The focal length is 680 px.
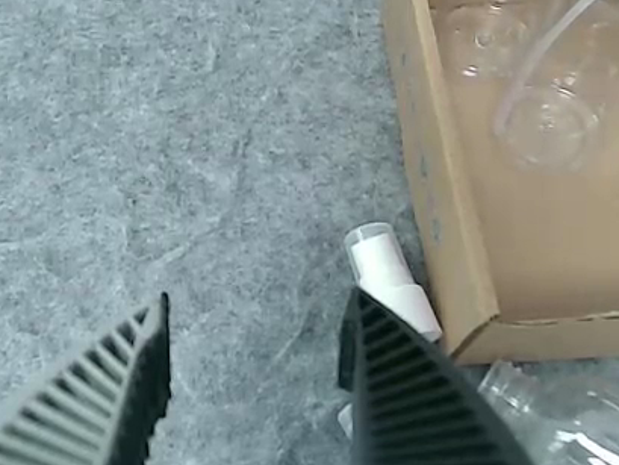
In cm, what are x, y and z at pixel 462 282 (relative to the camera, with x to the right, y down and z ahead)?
(4.4, 1.4, 20.3)

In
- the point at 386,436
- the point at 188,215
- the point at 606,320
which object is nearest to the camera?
the point at 386,436

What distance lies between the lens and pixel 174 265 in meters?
0.244

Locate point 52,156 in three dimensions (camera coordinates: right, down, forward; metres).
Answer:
(-0.102, -0.030, 0.262)

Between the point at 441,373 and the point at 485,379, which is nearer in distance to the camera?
the point at 441,373

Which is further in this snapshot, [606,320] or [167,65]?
[167,65]

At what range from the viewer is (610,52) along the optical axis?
0.287 meters

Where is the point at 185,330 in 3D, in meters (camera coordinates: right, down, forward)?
(-0.043, 0.034, 0.234)

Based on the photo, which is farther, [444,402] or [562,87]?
[562,87]

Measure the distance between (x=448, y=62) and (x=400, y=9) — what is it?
40 millimetres

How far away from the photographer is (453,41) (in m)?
0.286

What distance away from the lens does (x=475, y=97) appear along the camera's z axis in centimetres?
27.7

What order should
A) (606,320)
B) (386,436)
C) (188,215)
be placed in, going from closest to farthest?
(386,436) < (606,320) < (188,215)

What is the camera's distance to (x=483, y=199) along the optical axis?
0.259 metres

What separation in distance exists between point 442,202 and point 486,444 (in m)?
0.130

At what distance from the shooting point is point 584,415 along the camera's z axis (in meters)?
0.226

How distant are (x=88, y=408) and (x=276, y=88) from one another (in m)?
0.203

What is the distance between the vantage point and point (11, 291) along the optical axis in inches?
9.37

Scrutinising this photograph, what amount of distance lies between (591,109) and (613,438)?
0.405ft

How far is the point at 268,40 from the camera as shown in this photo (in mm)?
289

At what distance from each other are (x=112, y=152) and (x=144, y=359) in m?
0.173

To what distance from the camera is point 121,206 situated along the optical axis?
25.4cm

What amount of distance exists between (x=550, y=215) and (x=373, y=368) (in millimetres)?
168
